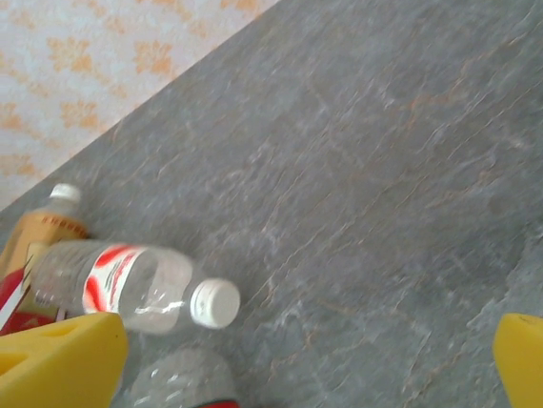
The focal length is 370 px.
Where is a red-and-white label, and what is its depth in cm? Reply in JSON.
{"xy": [105, 284], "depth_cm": 27.5}
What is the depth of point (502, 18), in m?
0.279
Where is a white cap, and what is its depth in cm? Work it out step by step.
Pixel: (214, 300)
Edge pixels: (210, 327), (219, 279)
Apparent size = √((219 - 210)² + (327 - 279)²) = 49 px
Actual size ≈ 3.2 cm
Distance = focal length · actual size / apparent size = 370 · 3.2 / 49 = 24.2 cm
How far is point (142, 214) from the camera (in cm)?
40.0
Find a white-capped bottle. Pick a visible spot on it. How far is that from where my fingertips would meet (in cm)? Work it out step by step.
Where the fingertips would meet: at (310, 330), depth ≈ 9.3 cm
White-capped bottle: at (150, 284), depth ≈ 26.2 cm
Forward = object depth - fingertip depth = 26.2 - 9.3 = 16.9 cm
Right of the fingertips ≈ -11.2 cm
Down from the fingertips ≈ 3.1 cm
Total distance = √(forward² + right² + down²) = √(16.9² + (-11.2)² + 3.1²) = 20.5 cm
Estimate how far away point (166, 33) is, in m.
0.461
